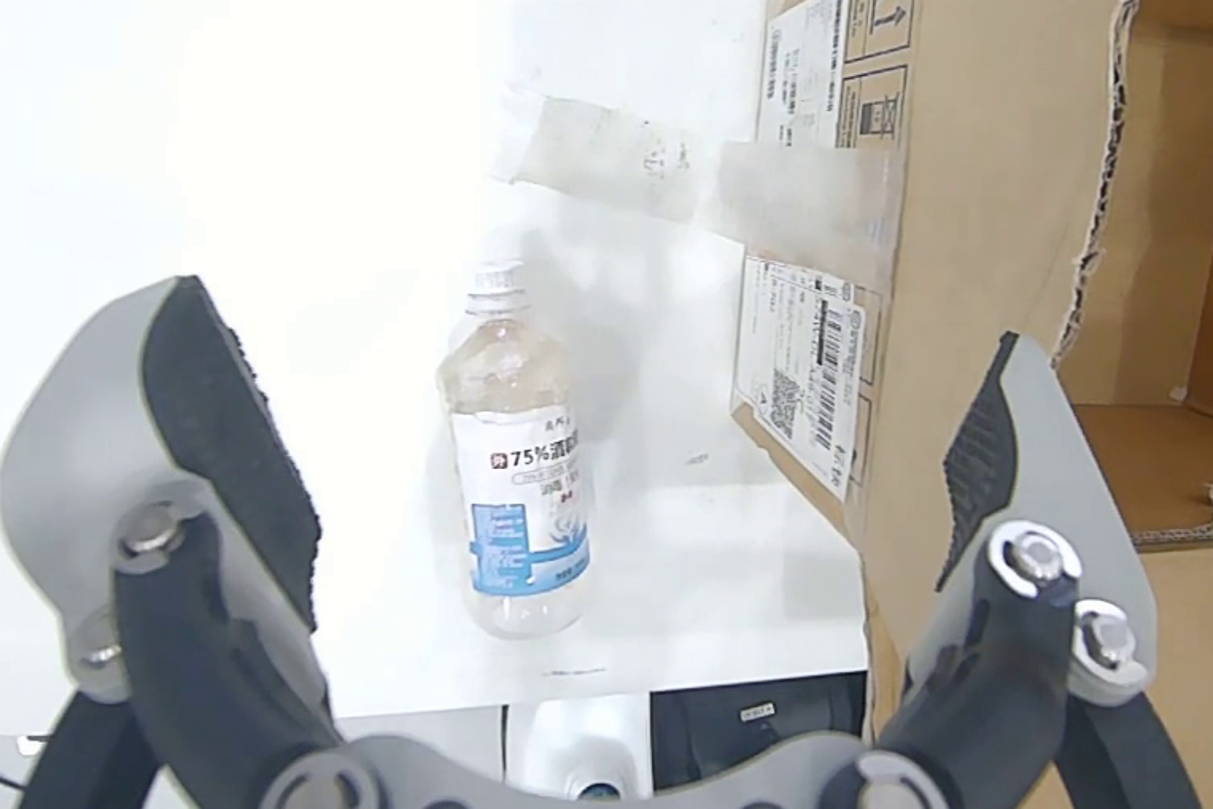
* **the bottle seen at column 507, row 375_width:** 5.7 cm.
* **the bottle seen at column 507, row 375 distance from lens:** 34.9 cm.
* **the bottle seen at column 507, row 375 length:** 18.3 cm.
